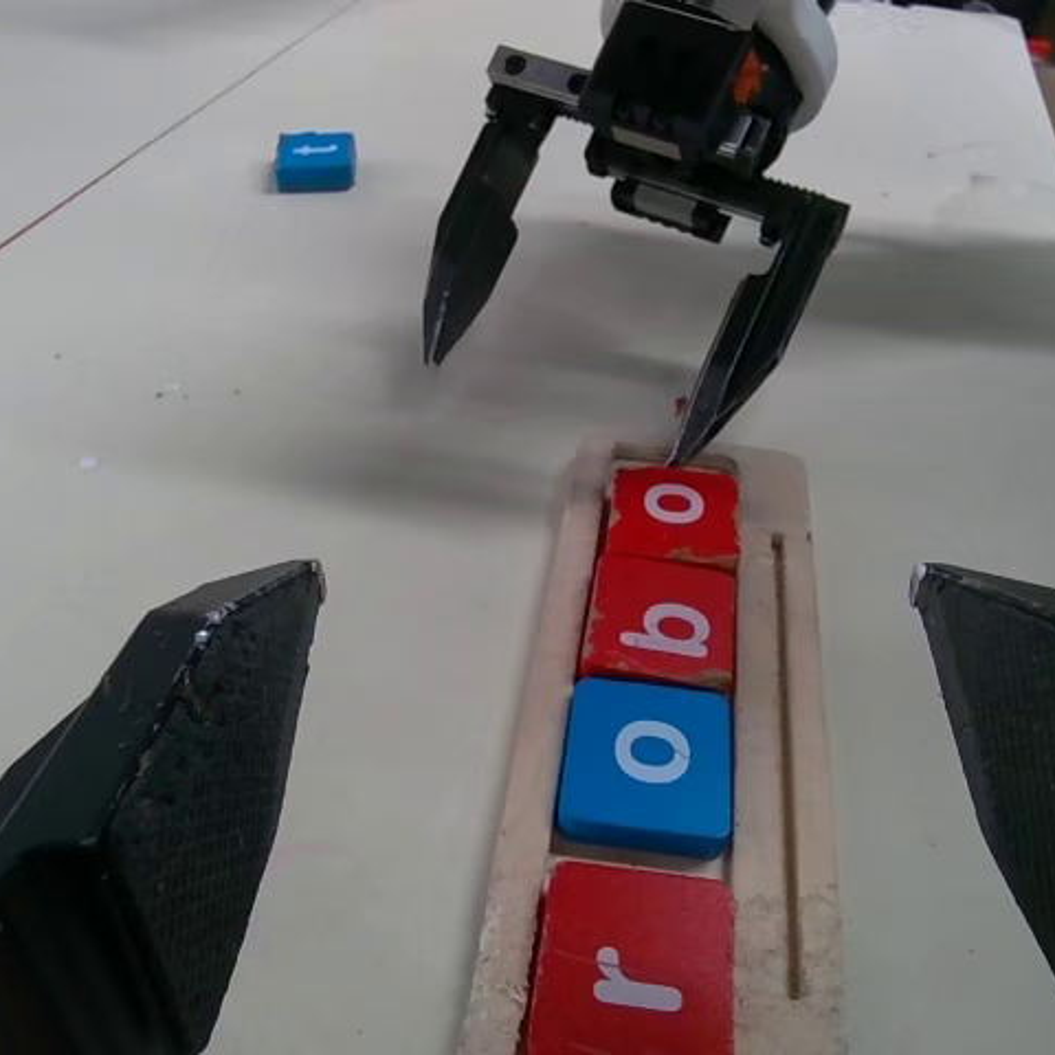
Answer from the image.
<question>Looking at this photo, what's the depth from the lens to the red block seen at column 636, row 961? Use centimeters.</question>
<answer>About 13.5 centimeters.</answer>
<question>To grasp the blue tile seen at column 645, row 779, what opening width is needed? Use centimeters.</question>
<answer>About 3.1 centimeters.</answer>
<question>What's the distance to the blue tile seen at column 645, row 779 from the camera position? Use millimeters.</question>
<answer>About 158 millimeters.</answer>
